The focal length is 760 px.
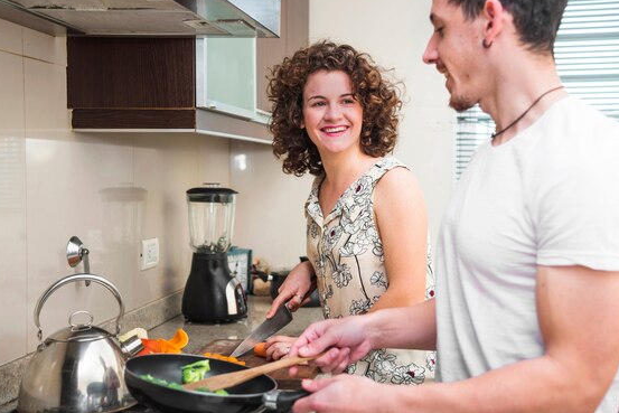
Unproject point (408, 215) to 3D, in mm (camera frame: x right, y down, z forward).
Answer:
(215, 19, 1663)

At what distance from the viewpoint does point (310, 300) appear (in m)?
2.62

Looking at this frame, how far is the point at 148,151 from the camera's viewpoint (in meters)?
2.25

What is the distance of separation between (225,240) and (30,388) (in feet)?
3.96

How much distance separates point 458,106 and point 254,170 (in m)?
1.99

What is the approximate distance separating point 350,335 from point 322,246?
0.54 meters

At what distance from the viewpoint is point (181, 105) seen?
1755 mm

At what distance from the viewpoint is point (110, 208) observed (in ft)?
6.57

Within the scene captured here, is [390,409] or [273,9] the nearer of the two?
[390,409]

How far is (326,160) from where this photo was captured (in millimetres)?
1863

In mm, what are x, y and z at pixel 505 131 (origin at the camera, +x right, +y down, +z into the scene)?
(257, -98, 1001)

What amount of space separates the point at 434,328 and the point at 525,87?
43cm

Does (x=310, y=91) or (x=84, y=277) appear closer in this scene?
(x=84, y=277)

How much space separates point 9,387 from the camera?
155 centimetres

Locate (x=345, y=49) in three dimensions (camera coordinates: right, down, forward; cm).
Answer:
(9, -38, 187)

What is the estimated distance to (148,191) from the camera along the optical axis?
7.43ft

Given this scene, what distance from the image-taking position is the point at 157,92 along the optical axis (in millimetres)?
1767

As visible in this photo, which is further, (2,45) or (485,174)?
(2,45)

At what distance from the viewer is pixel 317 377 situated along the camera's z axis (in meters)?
1.77

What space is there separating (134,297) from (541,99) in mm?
1513

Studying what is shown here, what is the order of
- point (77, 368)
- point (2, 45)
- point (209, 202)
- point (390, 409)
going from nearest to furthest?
1. point (390, 409)
2. point (77, 368)
3. point (2, 45)
4. point (209, 202)

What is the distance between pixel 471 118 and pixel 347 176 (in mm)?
1188

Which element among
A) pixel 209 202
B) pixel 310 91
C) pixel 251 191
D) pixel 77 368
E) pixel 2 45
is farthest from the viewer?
pixel 251 191
